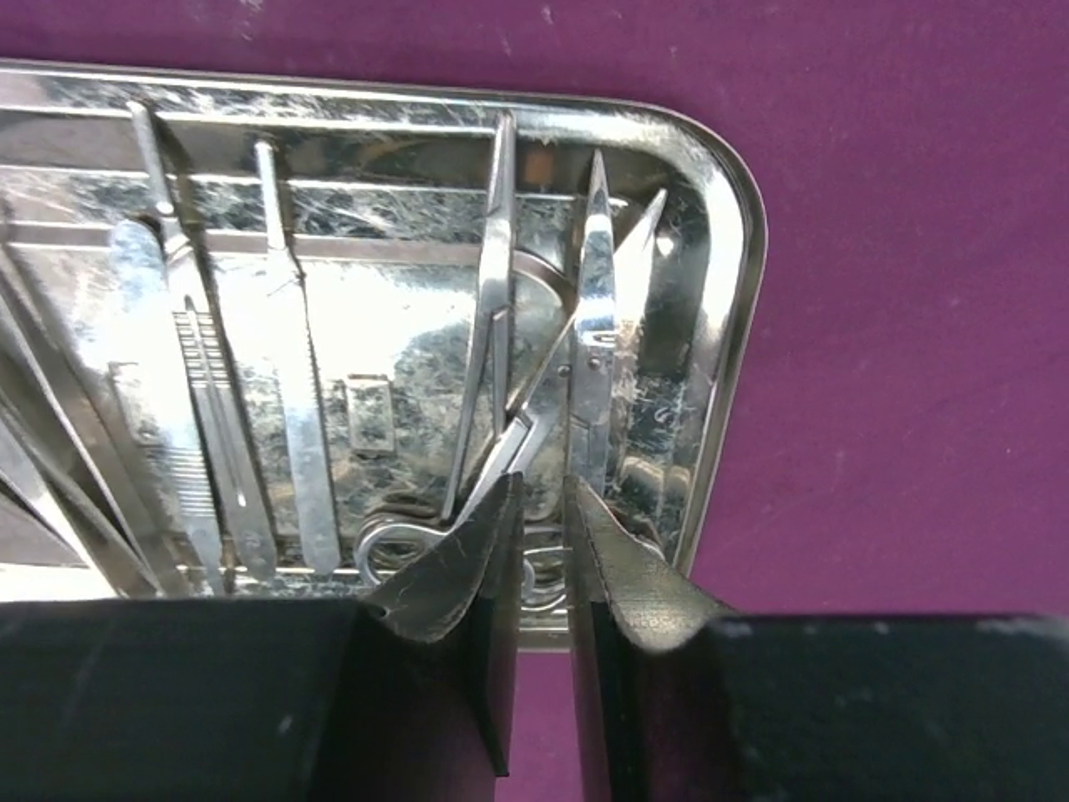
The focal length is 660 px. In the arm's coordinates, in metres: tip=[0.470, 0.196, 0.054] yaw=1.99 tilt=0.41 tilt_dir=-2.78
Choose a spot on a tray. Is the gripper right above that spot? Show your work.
Tray: at (388, 162)
Where the gripper would land: (539, 422)
Offset right in the image ≈ -0.034 m
Offset up in the image ≈ 0.067 m
Image right, in the arm's axes = (cos(yaw), sin(yaw)) = (cos(1.99), sin(1.99)) = (-0.407, 0.913)
Image up, in the arm's axes = (-sin(yaw), cos(yaw)) = (-0.913, -0.407)
Move = offset right * image right + offset up * image up = -0.034 * (-0.407, 0.913) + 0.067 * (-0.913, -0.407) = (-0.047, -0.058) m
New position = tip + move = (0.470, 0.196) + (-0.047, -0.058) = (0.423, 0.138) m
Length of the move = sqrt((-0.047)^2 + (-0.058)^2) = 0.075 m
Lined up (within 0.02 m)? 0.075 >= 0.02, so no
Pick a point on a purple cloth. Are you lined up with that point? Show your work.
Purple cloth: at (896, 455)
Where the gripper would land: (539, 422)
Offset right in the image ≈ 0.106 m
Offset up in the image ≈ -0.015 m
Image right, in the arm's axes = (cos(yaw), sin(yaw)) = (cos(1.99), sin(1.99)) = (-0.407, 0.913)
Image up, in the arm's axes = (-sin(yaw), cos(yaw)) = (-0.913, -0.407)
Move = offset right * image right + offset up * image up = 0.106 * (-0.407, 0.913) + (-0.015) * (-0.913, -0.407) = (-0.029, 0.103) m
New position = tip + move = (0.470, 0.196) + (-0.029, 0.103) = (0.441, 0.299) m
Length of the move = sqrt((-0.029)^2 + 0.103^2) = 0.107 m
Lined up (within 0.02 m)? 0.107 >= 0.02, so no
